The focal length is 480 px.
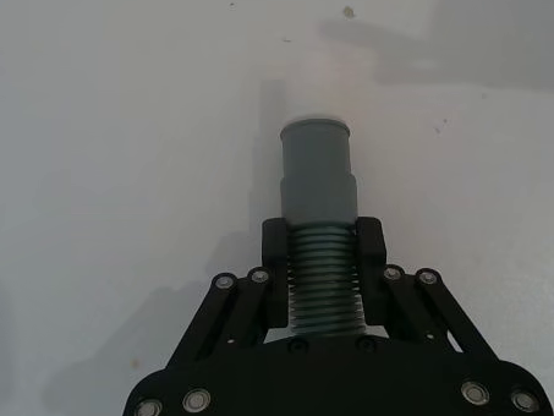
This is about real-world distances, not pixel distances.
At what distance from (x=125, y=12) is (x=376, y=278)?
147mm

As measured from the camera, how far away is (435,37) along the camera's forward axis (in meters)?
0.21

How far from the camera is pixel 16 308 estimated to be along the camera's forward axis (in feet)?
0.53

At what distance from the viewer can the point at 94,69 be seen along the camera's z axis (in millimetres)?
189

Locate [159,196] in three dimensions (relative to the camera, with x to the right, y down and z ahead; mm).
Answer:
(-42, -4, 177)

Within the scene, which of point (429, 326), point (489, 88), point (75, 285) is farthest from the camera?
point (489, 88)

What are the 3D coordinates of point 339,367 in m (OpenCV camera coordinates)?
(0.013, 0.034, 0.103)

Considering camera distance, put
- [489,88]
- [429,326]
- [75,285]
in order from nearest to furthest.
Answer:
[429,326], [75,285], [489,88]

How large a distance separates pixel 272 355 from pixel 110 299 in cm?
8.0

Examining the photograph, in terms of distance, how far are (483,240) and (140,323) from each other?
12.9 centimetres

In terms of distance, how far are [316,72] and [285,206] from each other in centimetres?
6.5

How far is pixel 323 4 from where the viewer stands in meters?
0.21

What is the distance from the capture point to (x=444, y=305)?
0.14m

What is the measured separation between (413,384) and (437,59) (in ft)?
0.50

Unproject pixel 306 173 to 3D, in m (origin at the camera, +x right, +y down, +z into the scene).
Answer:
(0.010, -0.012, 0.165)

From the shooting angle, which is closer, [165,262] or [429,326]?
[429,326]

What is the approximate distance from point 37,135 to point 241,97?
0.252ft

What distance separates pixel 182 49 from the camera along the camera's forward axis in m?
0.20

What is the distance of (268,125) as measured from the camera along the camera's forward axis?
0.620ft

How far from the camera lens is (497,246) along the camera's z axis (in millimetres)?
183

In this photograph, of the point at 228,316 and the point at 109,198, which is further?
the point at 109,198

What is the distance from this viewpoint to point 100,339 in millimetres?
162
